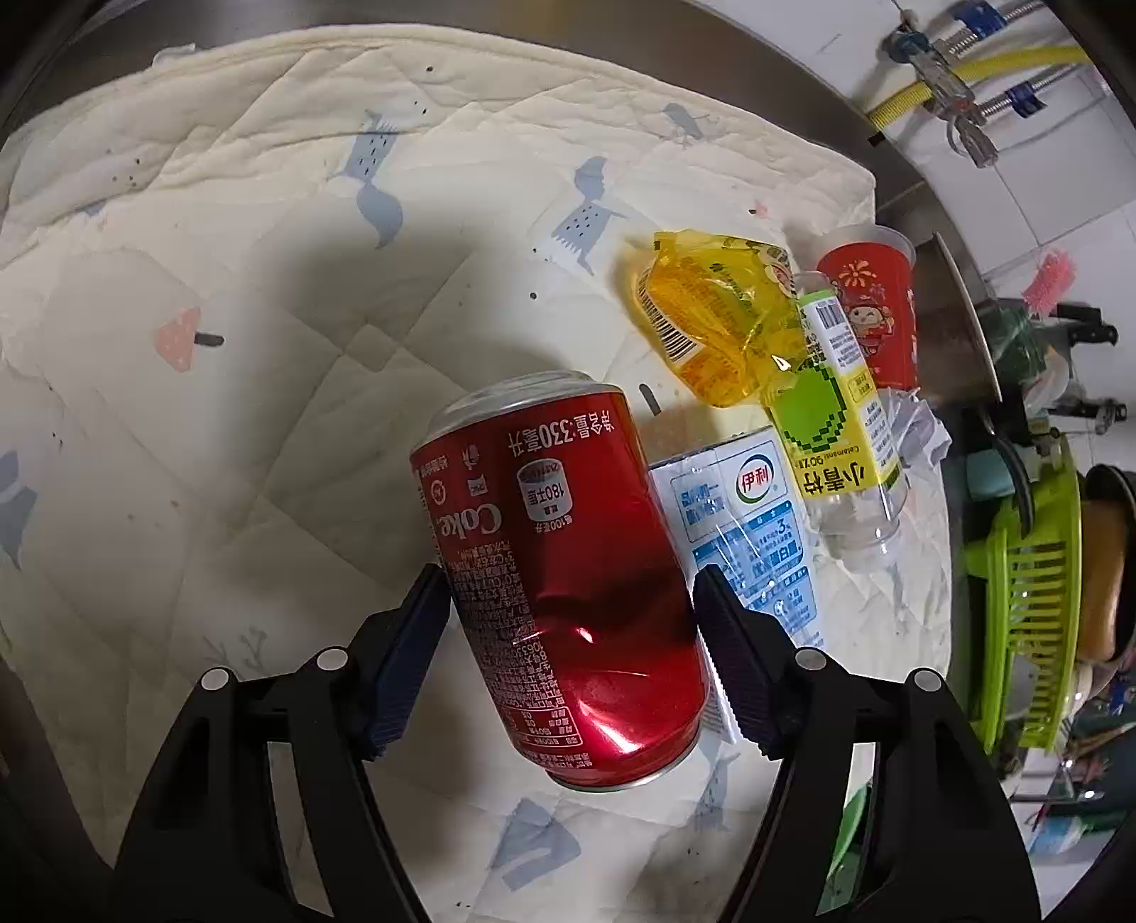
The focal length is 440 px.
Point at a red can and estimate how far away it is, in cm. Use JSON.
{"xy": [534, 482], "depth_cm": 9.5}
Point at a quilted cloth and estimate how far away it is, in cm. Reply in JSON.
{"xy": [266, 251], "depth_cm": 12.8}
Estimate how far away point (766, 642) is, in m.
0.08
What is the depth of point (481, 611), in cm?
10.0
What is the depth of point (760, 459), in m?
0.15
